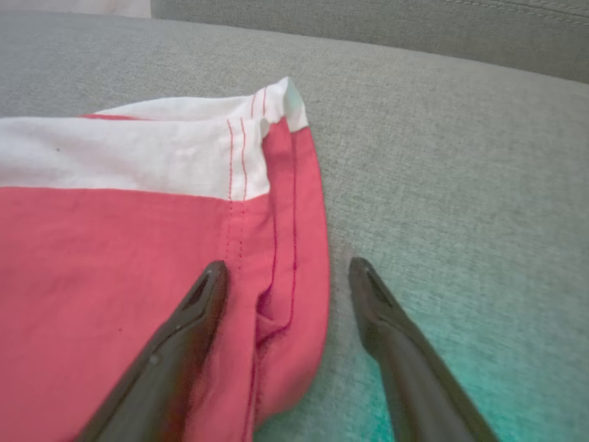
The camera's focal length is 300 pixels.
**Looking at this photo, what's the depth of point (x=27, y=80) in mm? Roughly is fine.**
Its depth is about 176 millimetres.

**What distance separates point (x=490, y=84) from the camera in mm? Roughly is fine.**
Approximately 153 millimetres.

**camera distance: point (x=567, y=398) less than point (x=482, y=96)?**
yes

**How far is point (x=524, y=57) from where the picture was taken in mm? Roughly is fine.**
Point (x=524, y=57) sits about 249 millimetres away.

